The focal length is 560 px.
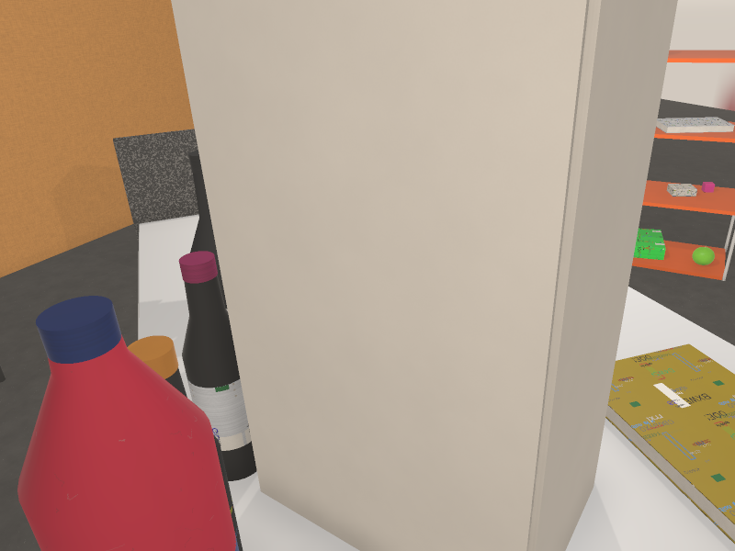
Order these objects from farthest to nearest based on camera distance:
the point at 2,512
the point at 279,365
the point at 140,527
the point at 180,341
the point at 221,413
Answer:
the point at 2,512 → the point at 180,341 → the point at 221,413 → the point at 279,365 → the point at 140,527

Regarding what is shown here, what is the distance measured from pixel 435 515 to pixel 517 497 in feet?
0.256

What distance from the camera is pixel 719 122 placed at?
2100mm

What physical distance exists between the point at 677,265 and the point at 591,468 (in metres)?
2.082

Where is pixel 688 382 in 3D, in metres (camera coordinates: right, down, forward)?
(0.363, 0.121, 0.636)

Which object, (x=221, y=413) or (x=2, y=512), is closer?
(x=221, y=413)

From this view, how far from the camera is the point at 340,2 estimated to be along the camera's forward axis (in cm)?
28.8

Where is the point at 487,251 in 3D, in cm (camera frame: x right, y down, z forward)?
(6.3, -1.3, 29.5)

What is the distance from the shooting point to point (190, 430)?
26.7 cm

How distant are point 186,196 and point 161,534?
1108mm

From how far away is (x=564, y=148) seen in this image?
251 mm

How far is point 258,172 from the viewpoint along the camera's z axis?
0.373 meters

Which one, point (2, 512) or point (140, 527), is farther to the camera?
point (2, 512)

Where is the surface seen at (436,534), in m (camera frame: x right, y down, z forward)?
(0.051, 0.190, 0.413)

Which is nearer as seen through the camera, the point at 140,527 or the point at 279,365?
the point at 140,527

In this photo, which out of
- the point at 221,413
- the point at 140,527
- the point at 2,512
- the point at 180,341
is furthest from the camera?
the point at 2,512

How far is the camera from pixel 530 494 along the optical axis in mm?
343

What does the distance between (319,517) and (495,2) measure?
0.433m

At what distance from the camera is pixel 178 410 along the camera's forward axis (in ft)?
0.874

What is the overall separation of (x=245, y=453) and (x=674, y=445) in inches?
16.53

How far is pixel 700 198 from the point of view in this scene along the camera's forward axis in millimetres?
2202

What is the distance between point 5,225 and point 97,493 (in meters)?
2.746

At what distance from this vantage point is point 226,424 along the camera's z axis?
531 mm
